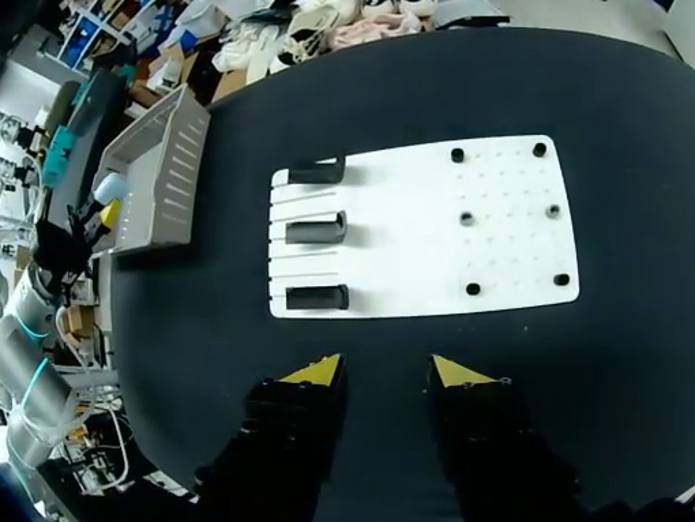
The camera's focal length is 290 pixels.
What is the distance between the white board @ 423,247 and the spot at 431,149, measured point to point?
9.5 cm

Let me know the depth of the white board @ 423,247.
24.4 cm

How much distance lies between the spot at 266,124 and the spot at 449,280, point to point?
29.8 cm

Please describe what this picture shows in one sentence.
A gripper with yellow-tipped fingers is positioned over a black table that holds a white board fitted with black parts, while a grey basket, another robotic arm and assorted clutter are visible around it.

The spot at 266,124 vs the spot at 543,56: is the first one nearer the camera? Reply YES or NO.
NO

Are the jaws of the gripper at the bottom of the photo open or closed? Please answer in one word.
Open

